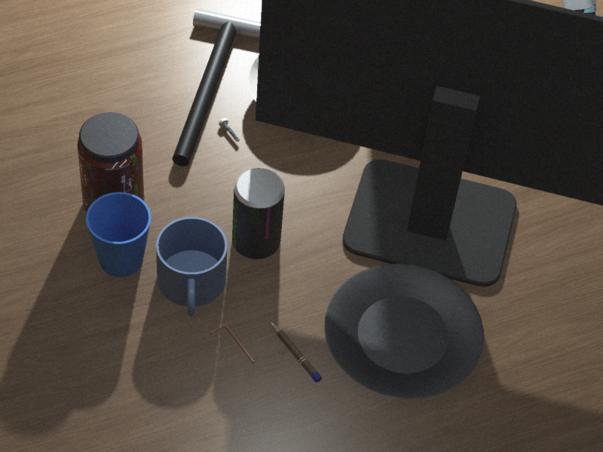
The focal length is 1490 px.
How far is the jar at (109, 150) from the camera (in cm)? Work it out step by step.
Real size ~ 10.4 cm
Opposite edges: (106, 112), (114, 191)
Apparent size = sqrt((114 - 106)**2 + (191 - 112)**2) = 79 px
Depth = focal length * real size / apparent size = 1490 * 10.4 / 79 = 196.2 cm
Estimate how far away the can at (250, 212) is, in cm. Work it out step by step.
Real size ~ 6.5 cm
Opposite edges: (232, 212), (282, 214)
Apparent size = sqrt((282 - 232)**2 + (214 - 212)**2) = 50 px
Depth = focal length * real size / apparent size = 1490 * 6.5 / 50 = 193.7 cm
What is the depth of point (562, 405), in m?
1.905
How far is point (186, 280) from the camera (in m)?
1.913
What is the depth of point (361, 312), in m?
1.966
